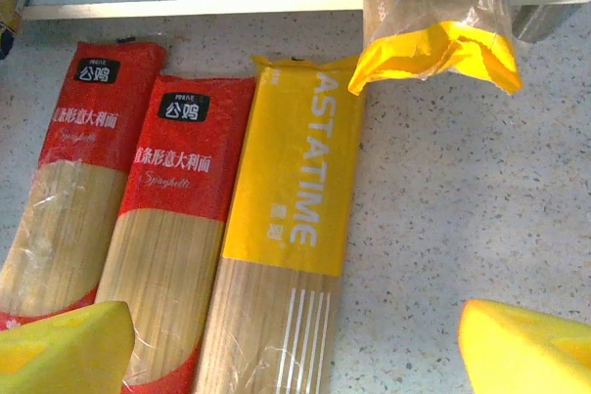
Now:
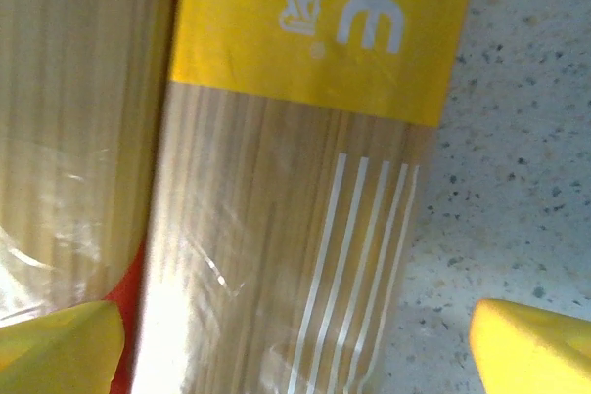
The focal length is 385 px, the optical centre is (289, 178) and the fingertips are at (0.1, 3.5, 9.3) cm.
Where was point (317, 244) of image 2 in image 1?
[285, 331]
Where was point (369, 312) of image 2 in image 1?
[311, 368]
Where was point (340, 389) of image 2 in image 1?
out of view
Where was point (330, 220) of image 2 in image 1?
[289, 320]
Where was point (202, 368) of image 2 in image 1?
out of view
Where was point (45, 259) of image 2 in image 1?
[153, 343]
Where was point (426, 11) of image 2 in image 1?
[325, 229]
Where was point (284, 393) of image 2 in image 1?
out of view
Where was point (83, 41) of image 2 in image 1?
[186, 240]
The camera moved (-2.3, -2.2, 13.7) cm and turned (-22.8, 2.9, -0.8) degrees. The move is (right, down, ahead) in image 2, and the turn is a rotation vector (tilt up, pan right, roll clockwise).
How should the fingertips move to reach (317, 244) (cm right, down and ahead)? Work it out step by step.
Same point in image 1: (285, 331)
Lens distortion: small
Without the rotation = (285, 331) rotated by (22.8, -2.9, 0.8) degrees = (265, 170)
Disparity in y = 170 − 244 = -74 px
Pixels from centre = 170 − 178 = -8 px
Depth = (focal length × move down − pixels from centre × move ahead) ÷ disparity = (385 × (-2.2) − (-8) × 13.7) ÷ (-74) = (-847 − (-109.6)) ÷ (-74) = -737.4 ÷ (-74) = 10.0 cm
Right of the camera = (x − centre x) × depth ÷ focal length = (317 − 289) × 10.0 ÷ 385 = 0.7 cm
Down from the camera = (y − centre y) × depth ÷ focal length = (244 − 178) × 10.0 ÷ 385 = 1.7 cm
From the fingertips = (right, down, depth) − fingertips = (0.7, 1.7, 10.0) − (0.1, 3.5, 9.3) = (0.6, -1.8, 0.7) cm
Is that point where the fingertips would close? maybe
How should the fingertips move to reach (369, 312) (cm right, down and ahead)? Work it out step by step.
Same point in image 1: (311, 368)
Lens distortion: small
Without the rotation = (311, 368) rotated by (22.8, -2.9, 0.8) degrees = (289, 201)
Disparity in y = 201 − 312 = -111 px
Pixels from centre = 201 − 178 = 23 px
Depth = (focal length × move down − pixels from centre × move ahead) ÷ disparity = (385 × (-2.2) − 23 × 13.7) ÷ (-111) = (-847 − 315.1) ÷ (-111) = -1162.1 ÷ (-111) = 10.5 cm
Right of the camera = (x − centre x) × depth ÷ focal length = (369 − 289) × 10.5 ÷ 385 = 2.2 cm
Down from the camera = (y − centre y) × depth ÷ focal length = (312 − 178) × 10.5 ÷ 385 = 3.7 cm
From the fingertips = (right, down, depth) − fingertips = (2.2, 3.7, 10.5) − (0.1, 3.5, 9.3) = (2.1, 0.2, 1.2) cm
Is that point where the fingertips would close? maybe
